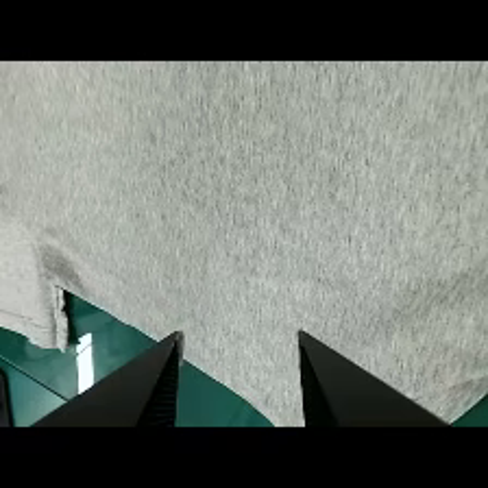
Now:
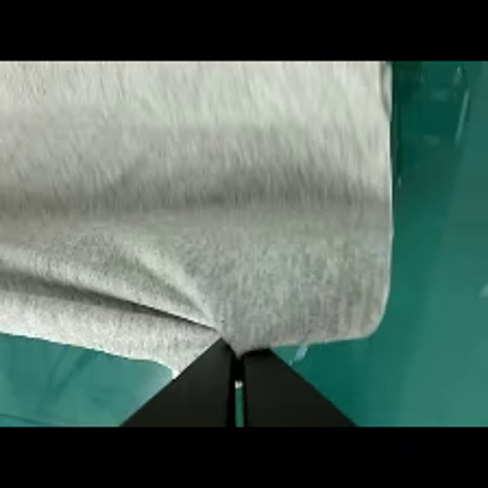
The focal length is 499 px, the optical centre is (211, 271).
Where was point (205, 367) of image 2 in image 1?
on the gripper
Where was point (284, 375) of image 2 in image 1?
on the gripper
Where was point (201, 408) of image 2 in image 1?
on the gripper
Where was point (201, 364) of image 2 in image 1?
on the gripper
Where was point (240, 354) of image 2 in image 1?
on the gripper
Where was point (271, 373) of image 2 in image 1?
on the gripper
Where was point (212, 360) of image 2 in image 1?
on the gripper
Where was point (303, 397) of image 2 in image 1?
on the gripper
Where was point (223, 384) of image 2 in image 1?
on the gripper
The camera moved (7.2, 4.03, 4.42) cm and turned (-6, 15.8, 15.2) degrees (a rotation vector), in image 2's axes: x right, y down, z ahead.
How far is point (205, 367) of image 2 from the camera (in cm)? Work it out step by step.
In image 1: it moves with the camera, so can't triangulate
Estimated depth ≈ 13.6 cm
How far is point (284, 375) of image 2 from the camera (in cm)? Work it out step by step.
In image 1: it moves with the camera, so can't triangulate
Estimated depth ≈ 13.0 cm
